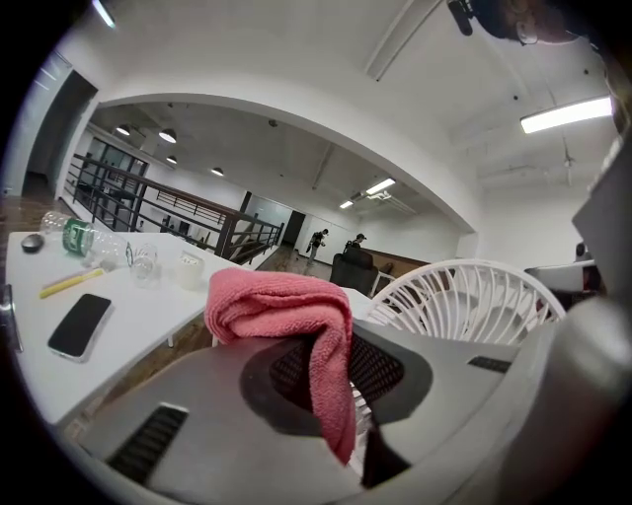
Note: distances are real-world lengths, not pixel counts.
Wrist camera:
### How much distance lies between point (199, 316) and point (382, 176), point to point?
4.50 m

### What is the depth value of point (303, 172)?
4.90 m

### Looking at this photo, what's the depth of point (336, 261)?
1.61 m

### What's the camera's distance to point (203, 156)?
3.78 m

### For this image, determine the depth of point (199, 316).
0.25 m

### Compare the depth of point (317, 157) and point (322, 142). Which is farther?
point (317, 157)

